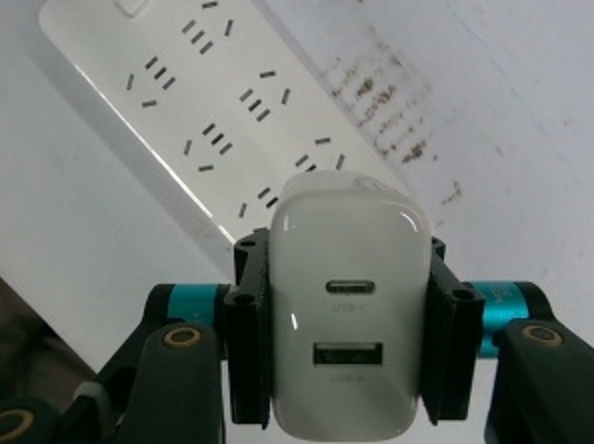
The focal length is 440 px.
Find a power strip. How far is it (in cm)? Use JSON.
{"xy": [197, 75], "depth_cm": 21.2}
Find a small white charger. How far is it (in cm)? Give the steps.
Pixel: (351, 237)
Opposite edges: (273, 307), (423, 307)
Apparent size = 423 − 273 = 150 px
Actual size ≈ 3.0 cm
Distance = focal length × actual size ÷ apparent size = 440 × 3.0 ÷ 150 = 8.8 cm
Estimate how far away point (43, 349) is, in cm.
47.9
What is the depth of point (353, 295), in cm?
8.5
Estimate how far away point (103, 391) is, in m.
0.07
